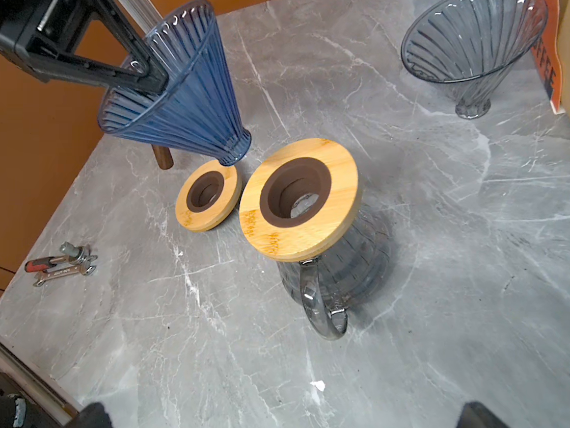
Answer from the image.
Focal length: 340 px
**Check: pixel (487, 366) nearer than 500 mm to camera?**
yes

**how far between pixel (123, 183) and pixel (486, 243)
[mm] Reply in plain English.**
Somewhere around 567 mm.

**What depth does the camera see pixel (326, 377) at? [mm] Reply in plain English.**
Around 293 mm.

**camera to pixel (358, 382) distance pls
[mm] Reply in plain English.**
Its depth is about 280 mm.

**Could you estimate how far pixel (104, 341) is from the camera? [mm] Reply in plain English.**
444 mm.

**Checking: how far is pixel (123, 183) from my camera right now? [mm] Reply in plain English.**
614 mm or so.

**What's the depth to pixel (486, 243)? [mm] Reply in plain English.**
Approximately 285 mm.

